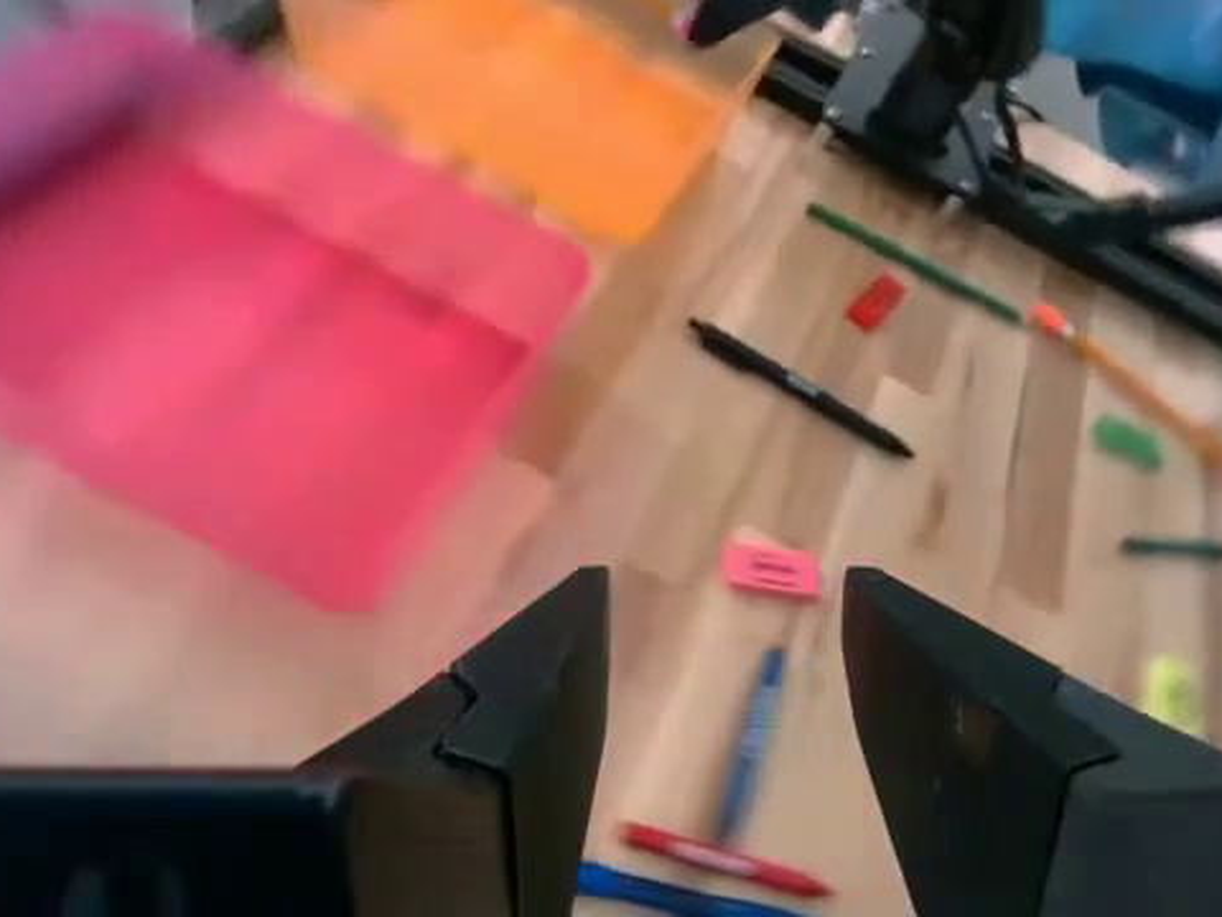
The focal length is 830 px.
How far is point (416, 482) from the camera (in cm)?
36.3
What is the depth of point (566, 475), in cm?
38.9
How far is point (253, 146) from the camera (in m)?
0.401
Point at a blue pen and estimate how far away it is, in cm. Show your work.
Location: (765, 699)
Opposite edges: (724, 845), (780, 649)
Size in the image = √((780 - 724)² + (845 - 649)²) = 204 px
Real size ≈ 8.6 cm
Depth = focal length · real size / size in the image = 830 · 8.6 / 204 = 35.0 cm
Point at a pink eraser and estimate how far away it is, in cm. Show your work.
Location: (765, 569)
Opposite edges: (725, 563), (820, 578)
Size in the image = √((820 - 725)² + (578 - 563)²) = 96 px
Real size ≈ 4.8 cm
Depth = focal length · real size / size in the image = 830 · 4.8 / 96 = 41.5 cm
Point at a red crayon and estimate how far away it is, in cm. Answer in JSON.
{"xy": [650, 839], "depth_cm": 31.2}
